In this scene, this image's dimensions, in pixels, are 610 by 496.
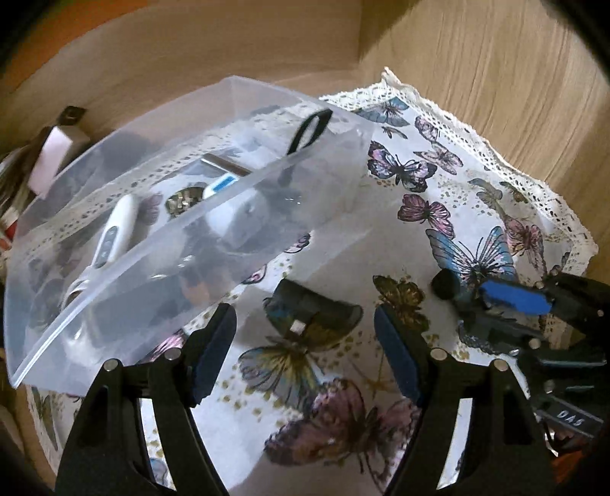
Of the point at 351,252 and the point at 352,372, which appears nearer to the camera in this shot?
the point at 352,372

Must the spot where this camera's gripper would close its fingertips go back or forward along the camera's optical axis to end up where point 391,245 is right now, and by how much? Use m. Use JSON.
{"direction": "forward", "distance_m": 0.031}

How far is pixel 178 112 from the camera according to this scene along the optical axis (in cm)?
16.9

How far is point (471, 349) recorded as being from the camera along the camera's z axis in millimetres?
115

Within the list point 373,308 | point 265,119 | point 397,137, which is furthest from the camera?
point 397,137

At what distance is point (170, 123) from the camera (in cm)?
17.3

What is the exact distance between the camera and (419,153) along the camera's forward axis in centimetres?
23.2

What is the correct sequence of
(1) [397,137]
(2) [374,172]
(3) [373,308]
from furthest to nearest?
(1) [397,137], (2) [374,172], (3) [373,308]

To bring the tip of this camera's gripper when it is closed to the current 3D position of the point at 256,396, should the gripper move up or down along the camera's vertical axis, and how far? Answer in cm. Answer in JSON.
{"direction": "down", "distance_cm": 4.5}

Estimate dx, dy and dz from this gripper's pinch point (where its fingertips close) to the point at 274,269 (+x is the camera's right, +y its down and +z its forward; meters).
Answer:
(-0.019, -0.020, 0.019)

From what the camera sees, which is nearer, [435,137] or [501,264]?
[501,264]

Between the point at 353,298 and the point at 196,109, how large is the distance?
217 mm

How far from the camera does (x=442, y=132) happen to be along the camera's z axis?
25.9cm

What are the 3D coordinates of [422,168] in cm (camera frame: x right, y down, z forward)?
(12.4, -8.3, 21.7)

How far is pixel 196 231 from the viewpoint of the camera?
0.282ft

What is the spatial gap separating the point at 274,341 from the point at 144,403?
9.5 cm

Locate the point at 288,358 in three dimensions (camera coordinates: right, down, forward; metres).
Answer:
(-0.009, 0.061, 0.118)

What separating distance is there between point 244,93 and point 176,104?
0.065 metres

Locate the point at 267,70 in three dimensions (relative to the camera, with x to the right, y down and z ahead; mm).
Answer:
(-54, -252, 262)

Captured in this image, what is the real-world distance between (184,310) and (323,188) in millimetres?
107

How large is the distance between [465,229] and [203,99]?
10.63 inches

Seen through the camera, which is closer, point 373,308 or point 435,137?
point 373,308

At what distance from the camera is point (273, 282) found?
144mm

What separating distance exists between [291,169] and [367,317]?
0.308 feet

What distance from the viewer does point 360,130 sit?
0.118 m

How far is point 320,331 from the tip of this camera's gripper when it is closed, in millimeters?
17

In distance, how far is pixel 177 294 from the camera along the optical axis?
0.102 m
